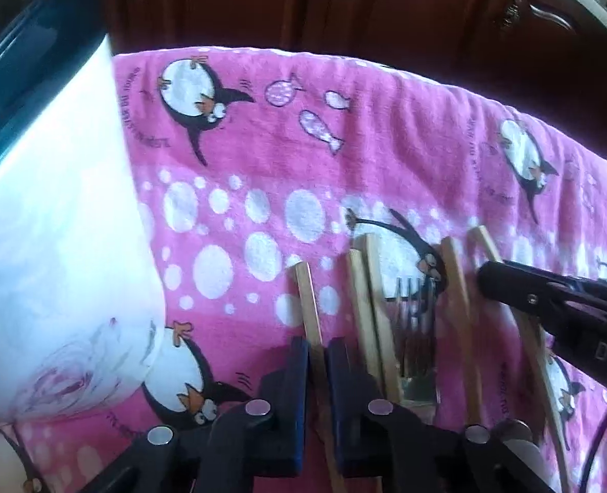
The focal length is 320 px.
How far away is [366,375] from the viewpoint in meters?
0.095

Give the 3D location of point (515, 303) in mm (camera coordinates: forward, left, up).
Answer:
(122, -100, -25)

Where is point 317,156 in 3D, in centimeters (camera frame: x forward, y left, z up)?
(15.1, -0.6, 4.5)

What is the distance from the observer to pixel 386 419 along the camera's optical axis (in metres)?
0.070

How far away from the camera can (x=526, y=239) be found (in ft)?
0.516

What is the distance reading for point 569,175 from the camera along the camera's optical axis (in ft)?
0.504

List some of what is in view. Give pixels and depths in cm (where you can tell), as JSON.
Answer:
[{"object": "white holder", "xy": [28, 256]}, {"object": "fork", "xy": [414, 338], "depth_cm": 13.1}]

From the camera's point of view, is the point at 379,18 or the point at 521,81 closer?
the point at 379,18

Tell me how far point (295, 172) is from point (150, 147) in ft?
0.255

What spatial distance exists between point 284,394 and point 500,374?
0.365ft

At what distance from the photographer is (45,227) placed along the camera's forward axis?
0.037 m

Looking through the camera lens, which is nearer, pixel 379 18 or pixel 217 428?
pixel 217 428

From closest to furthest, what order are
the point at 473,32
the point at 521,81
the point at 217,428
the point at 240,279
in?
the point at 217,428, the point at 240,279, the point at 473,32, the point at 521,81

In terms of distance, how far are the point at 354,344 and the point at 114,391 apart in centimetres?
9.7

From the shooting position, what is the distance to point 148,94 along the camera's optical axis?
14.3 centimetres

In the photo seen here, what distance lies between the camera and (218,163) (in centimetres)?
14.9

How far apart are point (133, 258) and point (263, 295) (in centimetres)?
6.4

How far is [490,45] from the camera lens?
568mm
